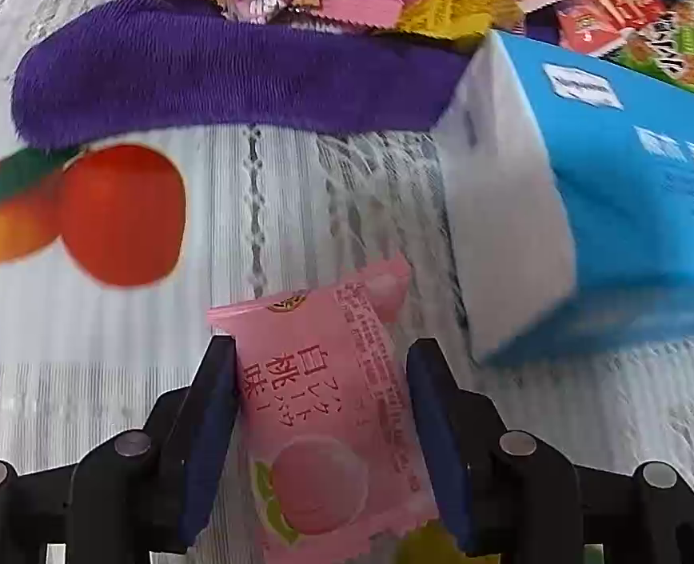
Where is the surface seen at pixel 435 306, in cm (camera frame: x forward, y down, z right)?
(15.4, 0.8, 2.8)

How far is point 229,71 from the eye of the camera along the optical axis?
14.0cm

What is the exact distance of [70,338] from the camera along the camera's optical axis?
0.398 feet

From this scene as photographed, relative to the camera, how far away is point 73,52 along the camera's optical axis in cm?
12.4

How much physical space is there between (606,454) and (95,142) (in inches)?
8.05

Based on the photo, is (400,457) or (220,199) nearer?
(400,457)

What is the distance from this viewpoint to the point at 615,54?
20.9 cm

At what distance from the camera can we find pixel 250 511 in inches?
4.60

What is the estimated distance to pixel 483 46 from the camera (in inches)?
5.38

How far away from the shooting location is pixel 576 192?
110 mm

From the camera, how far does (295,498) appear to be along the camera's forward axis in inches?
4.05

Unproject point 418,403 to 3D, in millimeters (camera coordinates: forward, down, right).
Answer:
(104, 26, 15)

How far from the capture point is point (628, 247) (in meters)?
0.11

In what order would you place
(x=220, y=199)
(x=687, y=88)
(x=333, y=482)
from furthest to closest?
(x=687, y=88), (x=220, y=199), (x=333, y=482)

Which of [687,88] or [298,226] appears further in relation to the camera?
[687,88]

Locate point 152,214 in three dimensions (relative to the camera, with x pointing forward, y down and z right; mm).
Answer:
(142, -20, -60)

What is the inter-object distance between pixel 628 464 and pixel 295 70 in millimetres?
177

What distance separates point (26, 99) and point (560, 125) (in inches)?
6.44

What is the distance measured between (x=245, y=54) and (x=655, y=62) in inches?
7.73

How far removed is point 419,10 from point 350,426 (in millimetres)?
139

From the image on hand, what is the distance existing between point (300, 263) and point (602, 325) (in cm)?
9.2

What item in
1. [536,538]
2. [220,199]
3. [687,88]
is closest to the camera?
[536,538]
